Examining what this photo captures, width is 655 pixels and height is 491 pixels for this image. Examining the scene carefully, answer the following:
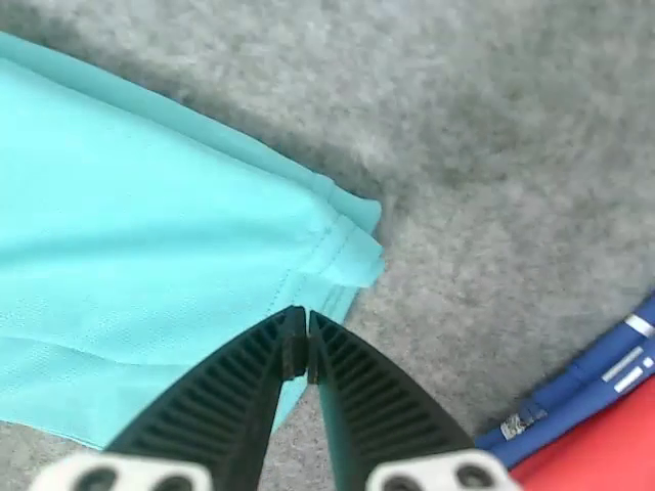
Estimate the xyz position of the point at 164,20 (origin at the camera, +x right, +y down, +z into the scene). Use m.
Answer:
(-0.057, -0.074, 0.153)

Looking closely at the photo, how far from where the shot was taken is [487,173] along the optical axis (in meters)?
0.172

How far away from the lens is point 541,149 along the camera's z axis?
6.60 inches

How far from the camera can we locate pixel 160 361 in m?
0.182

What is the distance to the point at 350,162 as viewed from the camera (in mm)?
171

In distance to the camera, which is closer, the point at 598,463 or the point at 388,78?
the point at 388,78

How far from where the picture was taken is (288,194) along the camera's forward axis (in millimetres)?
159

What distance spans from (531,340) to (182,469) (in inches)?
6.67

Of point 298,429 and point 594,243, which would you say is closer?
point 594,243

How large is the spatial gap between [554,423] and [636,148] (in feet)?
0.369

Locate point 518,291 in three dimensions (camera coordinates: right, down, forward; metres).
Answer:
(0.075, 0.019, 0.191)

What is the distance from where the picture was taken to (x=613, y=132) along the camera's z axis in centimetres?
16.5

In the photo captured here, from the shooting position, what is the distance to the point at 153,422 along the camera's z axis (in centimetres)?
8.6

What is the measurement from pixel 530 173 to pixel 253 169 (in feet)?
0.332

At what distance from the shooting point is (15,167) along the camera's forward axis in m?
0.151

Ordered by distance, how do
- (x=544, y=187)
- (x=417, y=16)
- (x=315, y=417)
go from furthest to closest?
(x=315, y=417), (x=544, y=187), (x=417, y=16)

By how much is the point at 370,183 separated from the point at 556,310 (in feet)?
0.317

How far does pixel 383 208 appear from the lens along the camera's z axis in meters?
0.178

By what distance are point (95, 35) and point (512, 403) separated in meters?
0.226

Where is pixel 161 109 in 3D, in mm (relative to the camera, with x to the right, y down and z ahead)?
(-60, -46, 158)

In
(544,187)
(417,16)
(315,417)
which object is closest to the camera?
(417,16)

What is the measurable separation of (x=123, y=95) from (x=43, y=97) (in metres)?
0.024
